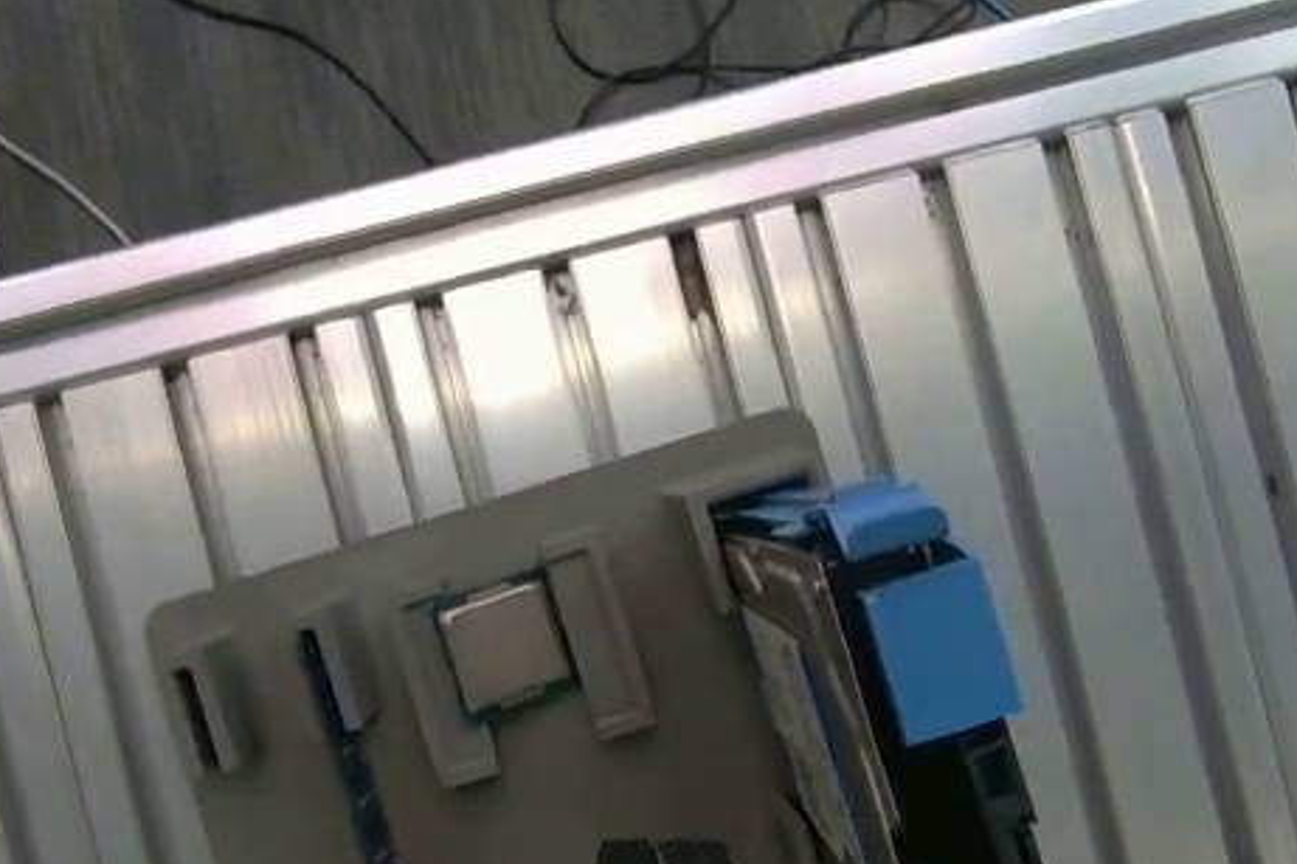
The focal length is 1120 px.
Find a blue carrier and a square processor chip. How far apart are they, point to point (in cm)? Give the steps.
Blue carrier: pixel (929, 634), depth ≈ 18.0 cm
Square processor chip: pixel (507, 651), depth ≈ 32.1 cm
Difference across the image ≈ 8.2 cm
Depth difference = 32.1 − 18.0 = 14.1 cm
Total distance = √(difference across the image² + depth difference²) = √(8.2² + 14.1²) = 16.3 cm
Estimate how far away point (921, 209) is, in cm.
34.4
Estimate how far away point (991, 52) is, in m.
0.344
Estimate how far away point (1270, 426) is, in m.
0.347
